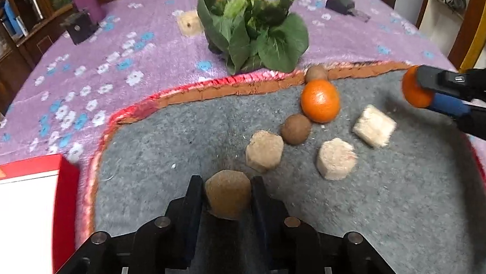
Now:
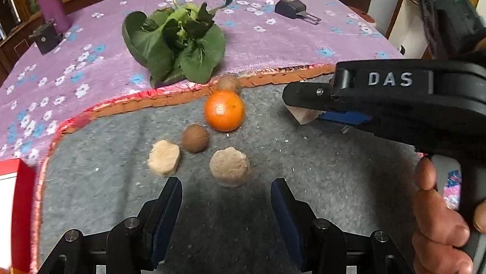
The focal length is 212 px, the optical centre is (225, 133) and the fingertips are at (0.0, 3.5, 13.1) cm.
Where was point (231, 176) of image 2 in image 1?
[343, 168]
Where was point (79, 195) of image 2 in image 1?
[150, 198]
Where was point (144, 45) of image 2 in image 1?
[218, 29]
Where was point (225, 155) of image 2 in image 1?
[333, 147]
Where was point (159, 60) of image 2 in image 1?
[241, 45]
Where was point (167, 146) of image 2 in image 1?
[268, 137]
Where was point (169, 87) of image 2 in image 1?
[251, 75]
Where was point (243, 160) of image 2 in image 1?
[351, 151]
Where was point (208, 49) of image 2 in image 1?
[290, 37]
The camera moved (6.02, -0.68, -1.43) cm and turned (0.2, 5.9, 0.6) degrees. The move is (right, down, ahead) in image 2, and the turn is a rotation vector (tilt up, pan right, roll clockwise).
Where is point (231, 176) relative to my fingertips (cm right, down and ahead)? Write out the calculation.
In image 1: (343, 168)
Lens distortion: too large to triangulate
Depth ≈ 14.1 cm
Right of the camera = (x - centre x) · depth / focal length = (231 - 225) · 14.1 / 212 = 0.4 cm
Down from the camera = (y - centre y) · depth / focal length = (176 - 133) · 14.1 / 212 = 2.9 cm
From the fingertips = (right, down, depth) - fingertips = (0.4, 2.9, 14.1) - (0.0, 3.5, 13.1) = (0.4, -0.6, 1.0) cm
Between the fingers? maybe
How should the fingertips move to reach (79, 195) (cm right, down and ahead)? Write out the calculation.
In image 1: (150, 198)
Lens distortion: too large to triangulate
Depth ≈ 14.5 cm
Right of the camera ≈ -12.6 cm
Down from the camera ≈ 5.4 cm
From the fingertips = (right, down, depth) - fingertips = (-12.6, 5.4, 14.5) - (0.0, 3.5, 13.1) = (-12.6, 1.9, 1.4) cm
Between the fingers? no
